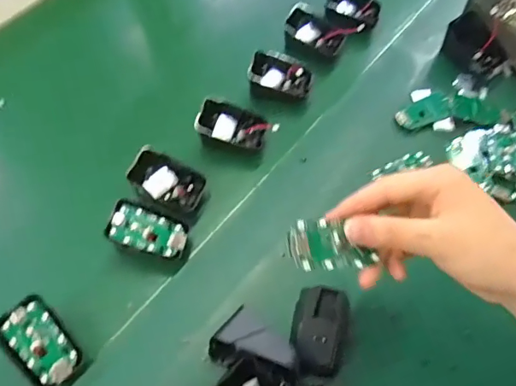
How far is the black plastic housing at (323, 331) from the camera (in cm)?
38.0
